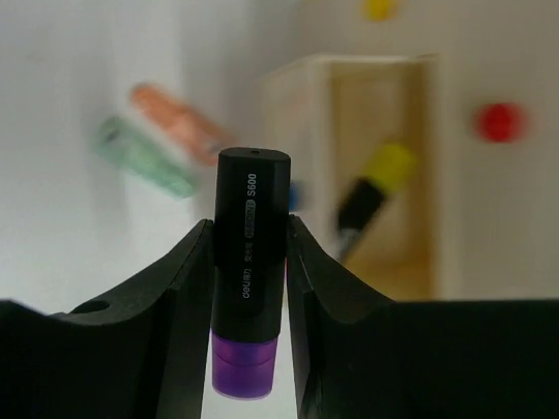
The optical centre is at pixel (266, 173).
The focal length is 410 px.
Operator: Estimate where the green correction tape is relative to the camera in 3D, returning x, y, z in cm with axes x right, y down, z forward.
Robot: (-10.3, -2.1, 29.8)
